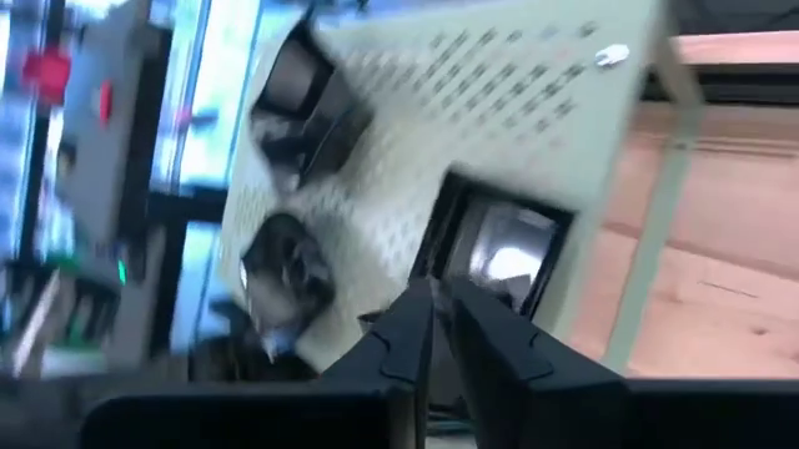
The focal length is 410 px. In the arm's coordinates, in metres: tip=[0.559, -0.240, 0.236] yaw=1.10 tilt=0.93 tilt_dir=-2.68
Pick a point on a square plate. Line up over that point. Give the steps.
Square plate: pixel (492, 250)
Going straight down, the gripper lands at: (571, 292)
Error right in the image ≈ -0.028 m
Error up in the image ≈ 0.017 m
Image right, in the arm's axes = (cos(yaw), sin(yaw)) = (cos(1.10), sin(1.10)) = (0.454, 0.891)
Image up, in the arm's axes = (-sin(yaw), cos(yaw)) = (-0.891, 0.454)
Move = error right · image right + error up · image up = -0.028 · (0.454, 0.891) + 0.017 · (-0.891, 0.454) = (-0.028, -0.017) m
New position = tip + move = (0.559, -0.240) + (-0.028, -0.017) = (0.531, -0.257) m
Length of the move = √((-0.028)² + (-0.017)²) = 0.033 m
Lined up before moving (within 0.02 m)? 0.033 ≥ 0.02, so no
